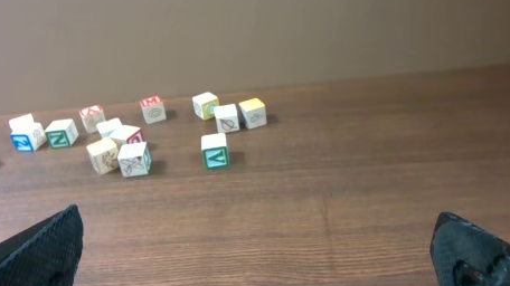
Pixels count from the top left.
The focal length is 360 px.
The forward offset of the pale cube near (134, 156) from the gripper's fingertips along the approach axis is 11.4in.
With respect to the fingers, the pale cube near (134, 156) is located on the left.
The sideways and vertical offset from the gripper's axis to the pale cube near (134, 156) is 5.8in to the left and 6.9in down.
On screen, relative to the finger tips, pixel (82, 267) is lower.
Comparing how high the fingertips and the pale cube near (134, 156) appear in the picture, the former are lower.
